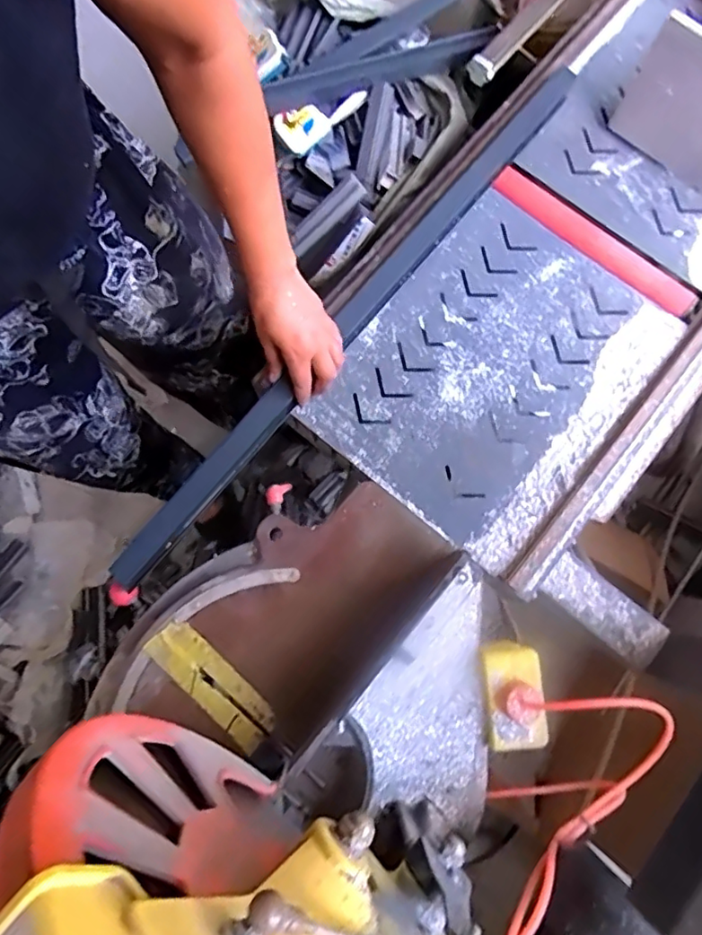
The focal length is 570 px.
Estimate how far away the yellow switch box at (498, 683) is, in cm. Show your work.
Edges: (508, 640), (519, 750)
Actual span ≈ 11.7 cm
Apparent span = √((519 − 508)² + (750 − 640)²) = 111 px
Depth = focal length × actual span ÷ apparent span = 570 × 11.7 ÷ 111 = 60.1 cm
